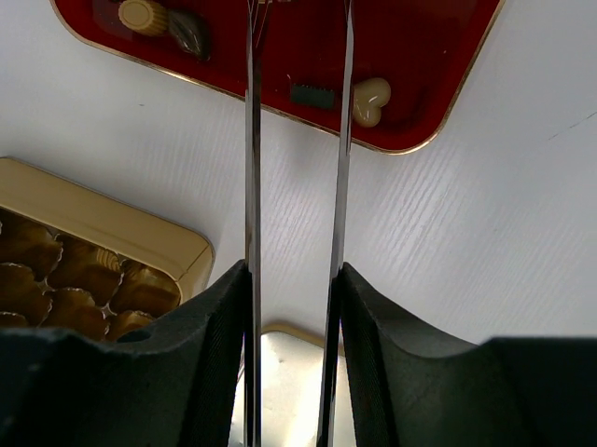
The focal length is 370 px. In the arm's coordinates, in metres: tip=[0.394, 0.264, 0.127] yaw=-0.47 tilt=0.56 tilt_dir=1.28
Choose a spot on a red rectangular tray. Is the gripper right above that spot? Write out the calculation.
Red rectangular tray: pixel (429, 56)
Where the gripper would land: (314, 200)
Gap right in the image ≈ 0.066 m
Gap up in the image ≈ 0.091 m
Image right, in the arm's axes = (cos(yaw), sin(yaw)) = (cos(-0.47), sin(-0.47)) = (0.892, -0.453)
Image up, in the arm's axes = (-sin(yaw), cos(yaw)) = (0.453, 0.892)
Move = gap right × image right + gap up × image up = 0.066 × (0.892, -0.453) + 0.091 × (0.453, 0.892) = (0.100, 0.051) m
Goal = tip + move = (0.394, 0.264) + (0.100, 0.051) = (0.494, 0.315) m
Distance to move = √(0.100² + 0.051²) = 0.112 m
Lined up (within 0.02 m)? 0.112 ≥ 0.02, so no
